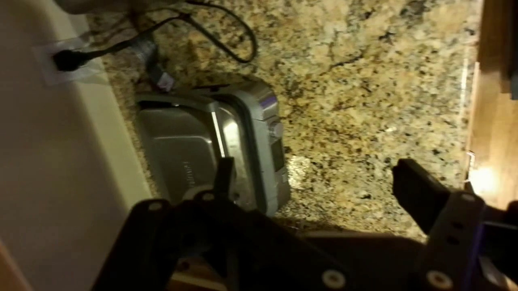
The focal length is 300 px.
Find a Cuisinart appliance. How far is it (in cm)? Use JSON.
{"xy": [218, 128], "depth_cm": 44.0}
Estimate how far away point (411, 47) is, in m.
0.47
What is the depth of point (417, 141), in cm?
53.6
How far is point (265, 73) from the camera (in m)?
0.59
